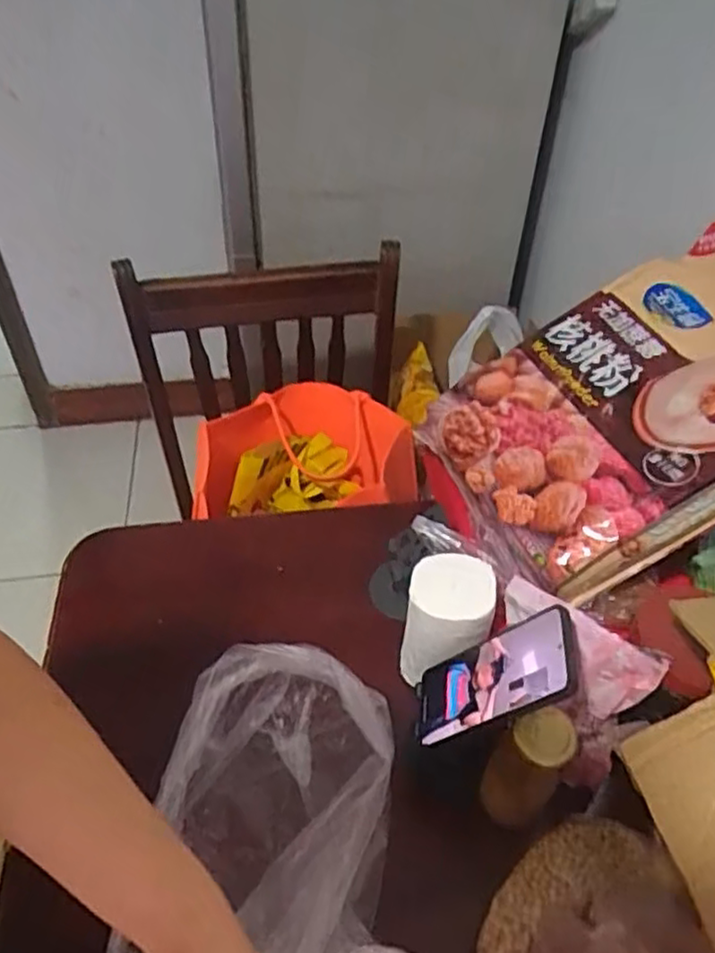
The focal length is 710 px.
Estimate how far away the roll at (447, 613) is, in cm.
67.6
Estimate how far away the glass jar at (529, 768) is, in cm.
58.0
